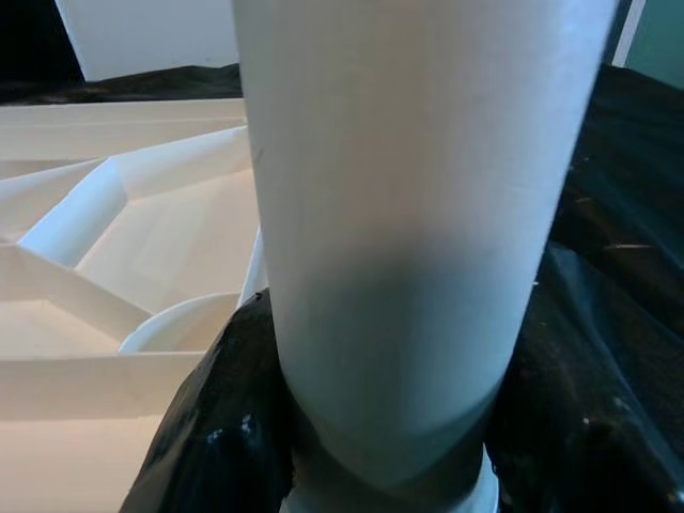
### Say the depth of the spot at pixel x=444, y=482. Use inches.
2.5 in

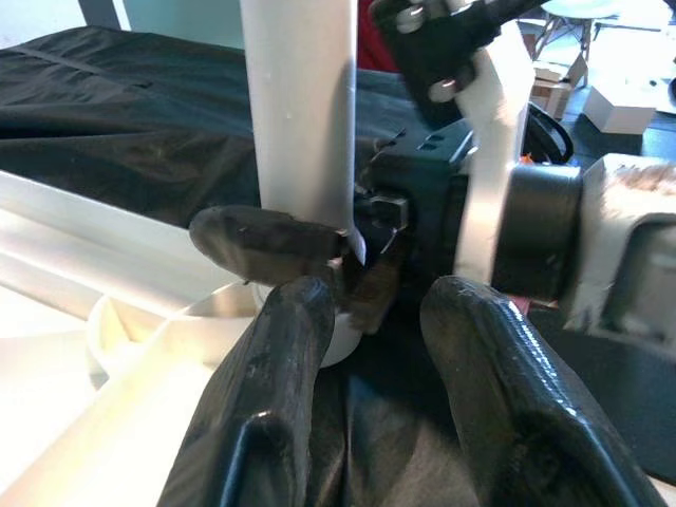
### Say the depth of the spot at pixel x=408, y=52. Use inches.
4.1 in

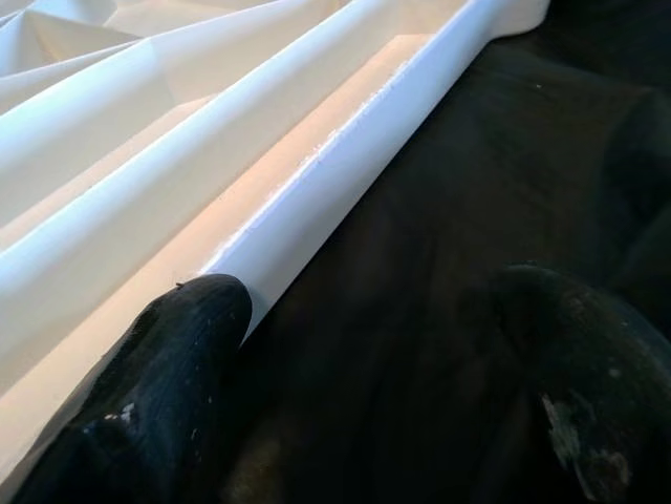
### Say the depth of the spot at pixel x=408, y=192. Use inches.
5.5 in

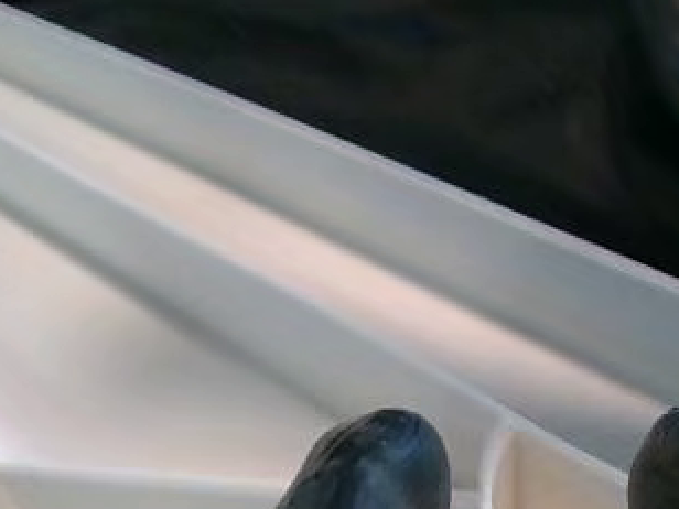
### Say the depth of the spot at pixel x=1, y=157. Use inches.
10.4 in

